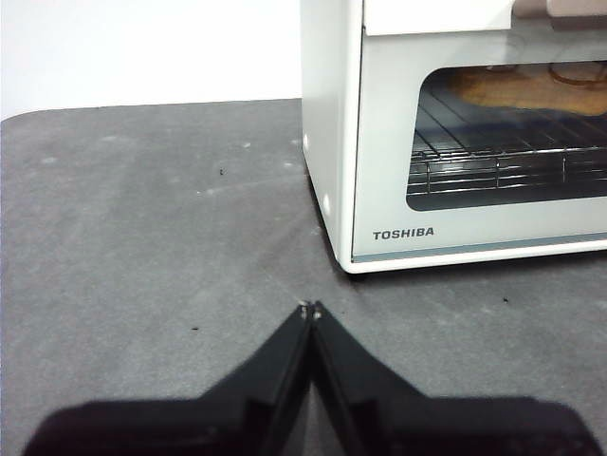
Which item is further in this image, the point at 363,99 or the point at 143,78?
the point at 143,78

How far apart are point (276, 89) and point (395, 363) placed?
0.527m

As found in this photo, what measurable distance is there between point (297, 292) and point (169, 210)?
168 mm

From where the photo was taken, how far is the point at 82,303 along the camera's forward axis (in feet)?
0.988

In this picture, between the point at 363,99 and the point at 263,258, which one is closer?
the point at 363,99

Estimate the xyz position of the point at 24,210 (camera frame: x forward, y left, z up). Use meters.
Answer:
(0.409, 0.271, 0.017)

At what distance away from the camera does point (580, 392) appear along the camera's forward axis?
0.239 metres

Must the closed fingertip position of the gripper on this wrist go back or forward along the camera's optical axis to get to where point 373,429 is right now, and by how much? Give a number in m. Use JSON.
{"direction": "back", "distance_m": 0.068}

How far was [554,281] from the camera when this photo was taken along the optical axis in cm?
31.7

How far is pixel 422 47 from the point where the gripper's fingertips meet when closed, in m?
0.157

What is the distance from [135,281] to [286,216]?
0.462ft

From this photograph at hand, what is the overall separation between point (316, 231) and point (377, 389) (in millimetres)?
294

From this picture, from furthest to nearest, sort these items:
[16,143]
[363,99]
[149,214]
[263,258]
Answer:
[16,143] → [149,214] → [263,258] → [363,99]

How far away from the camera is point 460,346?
26.8cm

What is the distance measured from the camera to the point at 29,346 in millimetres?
270

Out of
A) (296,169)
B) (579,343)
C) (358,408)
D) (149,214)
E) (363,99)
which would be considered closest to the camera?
(358,408)

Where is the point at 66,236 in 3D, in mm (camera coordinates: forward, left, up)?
(372, 209, -6)

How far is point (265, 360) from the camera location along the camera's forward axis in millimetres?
92

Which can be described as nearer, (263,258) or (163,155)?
(263,258)

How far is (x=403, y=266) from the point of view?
292mm

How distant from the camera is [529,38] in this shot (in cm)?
21.6

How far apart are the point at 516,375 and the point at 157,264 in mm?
259

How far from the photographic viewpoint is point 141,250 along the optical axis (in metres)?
0.353

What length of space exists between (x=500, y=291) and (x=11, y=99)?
0.715 metres

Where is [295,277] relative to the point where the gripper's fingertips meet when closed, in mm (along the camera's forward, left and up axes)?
(199, 12, -7)

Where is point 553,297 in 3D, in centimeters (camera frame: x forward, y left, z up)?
(30.2, -16.9, -4.8)

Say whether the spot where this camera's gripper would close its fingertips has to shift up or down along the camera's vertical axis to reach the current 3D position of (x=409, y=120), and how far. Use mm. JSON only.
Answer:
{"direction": "up", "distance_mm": 88}
